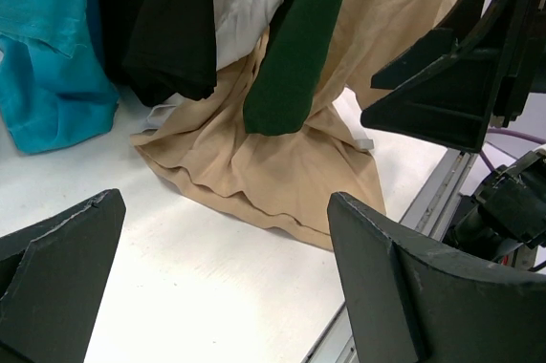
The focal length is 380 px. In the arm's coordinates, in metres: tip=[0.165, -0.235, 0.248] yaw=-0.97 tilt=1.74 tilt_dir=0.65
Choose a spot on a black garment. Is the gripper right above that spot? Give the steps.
Black garment: pixel (164, 7)
Where the gripper would land: below the image
Error right in the image ≈ -0.058 m
Error up in the image ≈ 0.224 m
Image right, in the arm's axes = (cos(yaw), sin(yaw)) = (cos(-0.97), sin(-0.97)) = (0.565, -0.825)
Image up, in the arm's axes = (-sin(yaw), cos(yaw)) = (0.825, 0.565)
Move = error right * image right + error up * image up = -0.058 * (0.565, -0.825) + 0.224 * (0.825, 0.565) = (0.152, 0.174) m
Goal = tip + move = (0.165, -0.235) + (0.152, 0.174) = (0.317, -0.061) m
Length of the move = sqrt(0.152^2 + 0.174^2) = 0.231 m
Lined up (within 0.02 m)? 0.231 >= 0.02, so no
